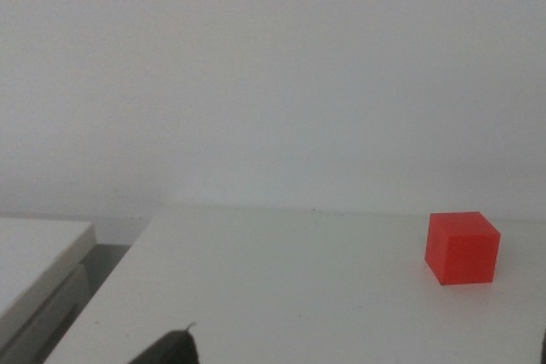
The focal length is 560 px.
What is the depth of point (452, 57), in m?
0.59
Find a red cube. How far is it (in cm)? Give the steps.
Location: (463, 243)
Endpoints: (426, 248), (498, 248)
Span in the image = 498 - 426 = 72 px
Real span ≈ 6.9 cm
Distance from the camera = focal length * real span / span in the image = 560 * 6.9 / 72 = 53.7 cm
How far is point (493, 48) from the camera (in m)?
0.59
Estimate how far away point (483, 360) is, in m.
0.43
